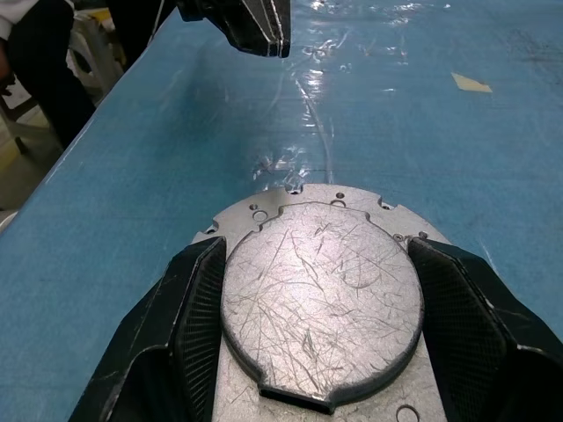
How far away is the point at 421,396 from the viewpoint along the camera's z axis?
6.9 cm

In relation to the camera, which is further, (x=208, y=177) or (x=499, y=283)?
(x=208, y=177)

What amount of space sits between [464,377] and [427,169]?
0.481ft

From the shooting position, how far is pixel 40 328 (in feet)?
0.44

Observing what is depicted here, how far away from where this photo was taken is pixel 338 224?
100 millimetres

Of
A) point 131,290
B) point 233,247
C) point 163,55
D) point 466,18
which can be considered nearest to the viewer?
point 233,247

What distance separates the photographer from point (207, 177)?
193mm

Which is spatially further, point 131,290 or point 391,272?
point 131,290

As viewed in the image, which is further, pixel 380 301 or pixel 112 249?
pixel 112 249

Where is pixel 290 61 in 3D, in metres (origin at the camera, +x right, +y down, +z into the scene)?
(0.012, -0.130, 0.292)

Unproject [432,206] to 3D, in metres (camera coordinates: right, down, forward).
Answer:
(0.079, -0.004, 0.174)

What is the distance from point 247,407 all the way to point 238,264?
0.110ft

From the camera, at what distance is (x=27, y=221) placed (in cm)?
17.3

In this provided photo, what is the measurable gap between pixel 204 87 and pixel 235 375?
235mm

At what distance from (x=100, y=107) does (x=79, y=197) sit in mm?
95

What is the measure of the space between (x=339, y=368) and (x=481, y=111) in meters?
0.23

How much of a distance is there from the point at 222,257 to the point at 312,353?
0.04 metres

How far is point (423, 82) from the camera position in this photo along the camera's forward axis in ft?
0.87

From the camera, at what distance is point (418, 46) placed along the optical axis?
310 mm

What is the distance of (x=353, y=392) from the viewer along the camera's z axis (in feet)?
0.22

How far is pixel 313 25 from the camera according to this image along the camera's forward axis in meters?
0.34

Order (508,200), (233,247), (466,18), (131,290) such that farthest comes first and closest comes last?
(466,18), (508,200), (131,290), (233,247)

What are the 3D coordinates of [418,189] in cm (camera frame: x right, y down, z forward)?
(7.5, -1.3, 18.3)
